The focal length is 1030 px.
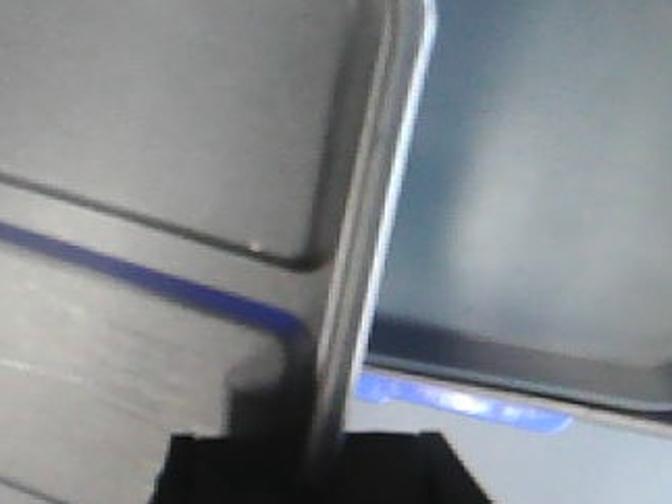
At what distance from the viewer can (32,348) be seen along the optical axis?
0.504 feet

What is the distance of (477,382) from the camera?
285 millimetres

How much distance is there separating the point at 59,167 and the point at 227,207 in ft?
0.093

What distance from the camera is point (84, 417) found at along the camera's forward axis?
15.1cm

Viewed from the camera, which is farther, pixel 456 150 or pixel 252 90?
pixel 456 150

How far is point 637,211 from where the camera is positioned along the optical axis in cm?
29.1

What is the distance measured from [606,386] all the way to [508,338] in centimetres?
2.9

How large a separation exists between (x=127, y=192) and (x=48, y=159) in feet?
0.046

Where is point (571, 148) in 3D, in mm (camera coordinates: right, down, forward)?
(66, -29, 291)

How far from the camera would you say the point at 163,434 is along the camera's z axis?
14.6cm

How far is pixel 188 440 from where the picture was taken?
0.114 m

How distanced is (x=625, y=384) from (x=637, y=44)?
9.4 cm

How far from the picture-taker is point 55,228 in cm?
15.2

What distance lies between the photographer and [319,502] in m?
0.105

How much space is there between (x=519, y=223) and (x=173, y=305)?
0.550 ft

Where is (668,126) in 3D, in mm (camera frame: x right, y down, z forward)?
(92, -35, 289)

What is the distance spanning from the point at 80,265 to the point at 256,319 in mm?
31

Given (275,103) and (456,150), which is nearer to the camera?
(275,103)

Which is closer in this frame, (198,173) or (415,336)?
(198,173)

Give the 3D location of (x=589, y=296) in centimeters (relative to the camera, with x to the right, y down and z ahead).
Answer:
(7.1, 1.3, 29.4)

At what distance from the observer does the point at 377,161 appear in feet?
0.404
